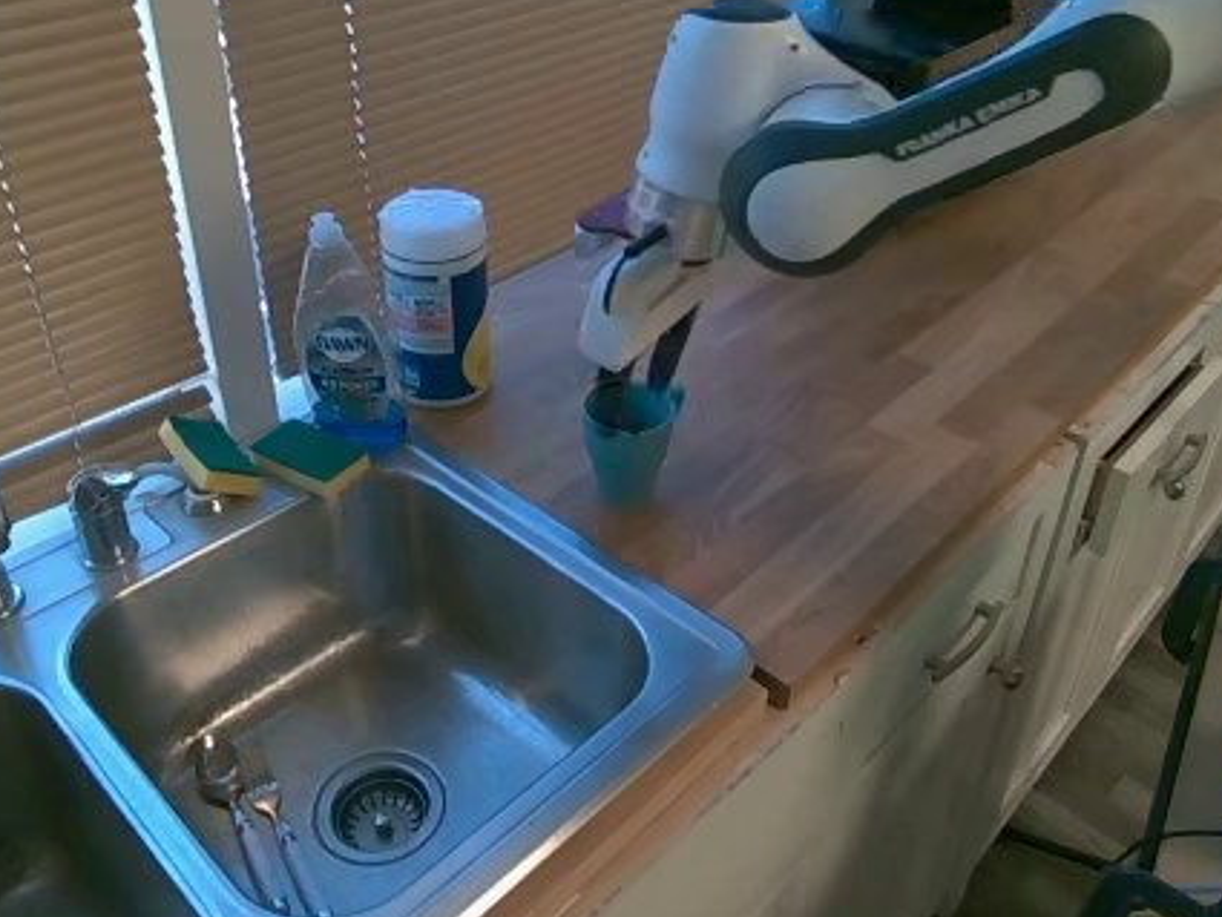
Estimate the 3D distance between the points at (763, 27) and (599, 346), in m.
0.245
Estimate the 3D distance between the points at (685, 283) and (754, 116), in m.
0.153
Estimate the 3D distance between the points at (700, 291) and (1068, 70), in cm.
35.1
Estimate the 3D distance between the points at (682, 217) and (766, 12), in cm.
14.9
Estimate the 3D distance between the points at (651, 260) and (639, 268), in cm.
1.7
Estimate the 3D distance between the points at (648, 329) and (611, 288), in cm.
6.9
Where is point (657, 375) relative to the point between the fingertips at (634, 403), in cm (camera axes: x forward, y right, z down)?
2.5, 2.2, -2.3
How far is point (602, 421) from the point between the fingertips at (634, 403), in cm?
5.0
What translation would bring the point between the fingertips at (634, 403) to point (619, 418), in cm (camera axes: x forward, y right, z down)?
-5.1, -1.6, 0.8
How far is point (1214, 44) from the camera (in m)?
0.625
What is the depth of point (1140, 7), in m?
0.623
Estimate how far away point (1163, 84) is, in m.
0.626
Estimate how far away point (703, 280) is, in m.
0.916
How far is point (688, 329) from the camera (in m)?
0.965
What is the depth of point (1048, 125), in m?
0.641
